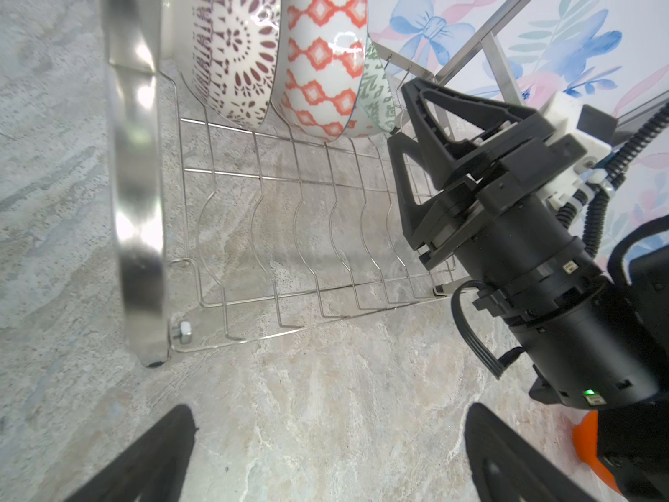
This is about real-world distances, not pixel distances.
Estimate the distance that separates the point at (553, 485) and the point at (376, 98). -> 20.8 cm
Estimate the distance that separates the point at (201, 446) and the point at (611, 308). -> 24.9 cm
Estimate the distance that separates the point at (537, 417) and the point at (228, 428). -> 42.7 cm
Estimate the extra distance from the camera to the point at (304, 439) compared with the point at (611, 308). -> 7.5 cm
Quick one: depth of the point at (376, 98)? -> 20.4 cm
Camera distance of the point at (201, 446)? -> 18.1 cm
